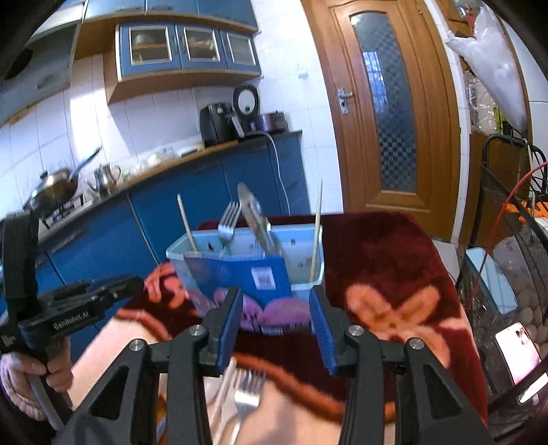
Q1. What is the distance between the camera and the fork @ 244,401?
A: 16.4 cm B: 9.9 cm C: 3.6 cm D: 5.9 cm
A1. A

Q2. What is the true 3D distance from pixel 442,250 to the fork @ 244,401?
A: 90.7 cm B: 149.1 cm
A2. B

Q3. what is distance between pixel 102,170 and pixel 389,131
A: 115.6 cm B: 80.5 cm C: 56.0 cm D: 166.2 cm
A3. D

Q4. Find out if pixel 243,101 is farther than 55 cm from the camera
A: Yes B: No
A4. A

